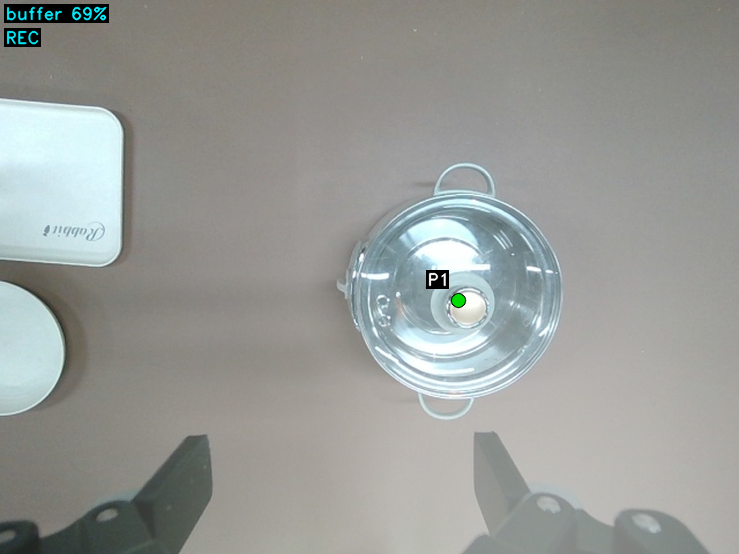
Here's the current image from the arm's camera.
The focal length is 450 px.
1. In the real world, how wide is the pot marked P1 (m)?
It measures about 0.244 m.
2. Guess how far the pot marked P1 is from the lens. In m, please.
It's 0.467 m away.
